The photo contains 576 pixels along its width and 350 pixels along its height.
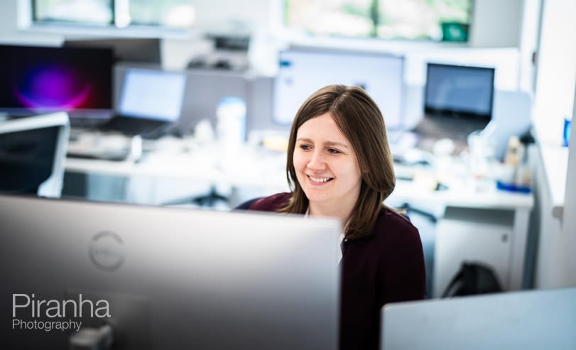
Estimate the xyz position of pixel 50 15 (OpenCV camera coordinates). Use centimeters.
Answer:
(-234, -157, 648)

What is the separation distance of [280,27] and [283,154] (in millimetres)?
3164

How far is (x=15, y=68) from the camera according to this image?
3242 millimetres

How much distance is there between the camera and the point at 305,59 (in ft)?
10.6

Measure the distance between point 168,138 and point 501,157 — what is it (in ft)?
5.50

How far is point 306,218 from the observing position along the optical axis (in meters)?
0.76

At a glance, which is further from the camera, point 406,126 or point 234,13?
point 234,13

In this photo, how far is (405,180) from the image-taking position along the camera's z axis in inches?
115

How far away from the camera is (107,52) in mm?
3336

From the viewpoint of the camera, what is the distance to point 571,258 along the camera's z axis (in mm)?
1354

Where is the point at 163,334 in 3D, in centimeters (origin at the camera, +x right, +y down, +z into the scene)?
(-15, 19, 78)

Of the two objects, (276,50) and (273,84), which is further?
(276,50)

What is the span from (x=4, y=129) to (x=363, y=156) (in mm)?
1375

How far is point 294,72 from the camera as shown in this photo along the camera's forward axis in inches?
128

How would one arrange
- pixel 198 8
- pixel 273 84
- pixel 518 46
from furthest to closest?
pixel 198 8 > pixel 518 46 > pixel 273 84

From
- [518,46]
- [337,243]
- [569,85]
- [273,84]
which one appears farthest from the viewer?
[518,46]

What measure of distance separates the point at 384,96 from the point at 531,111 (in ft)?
2.25

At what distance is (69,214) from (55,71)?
2.73 meters

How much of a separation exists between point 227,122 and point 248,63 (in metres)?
1.05

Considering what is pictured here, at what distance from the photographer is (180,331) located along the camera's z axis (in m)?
0.78

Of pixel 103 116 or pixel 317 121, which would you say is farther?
pixel 103 116

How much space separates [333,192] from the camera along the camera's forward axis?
136cm

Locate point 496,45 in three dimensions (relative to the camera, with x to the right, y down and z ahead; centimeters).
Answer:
(172, -108, 544)
